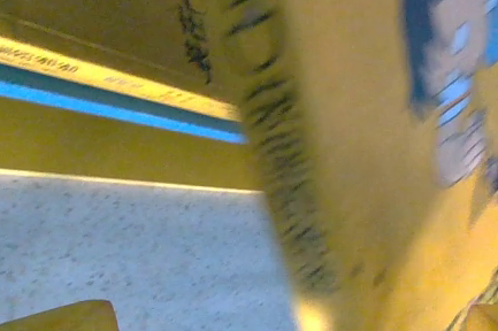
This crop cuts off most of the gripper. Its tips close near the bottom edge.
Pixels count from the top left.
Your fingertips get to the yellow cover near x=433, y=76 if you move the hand 0.026m to the right, 0.049m up and 0.014m forward.
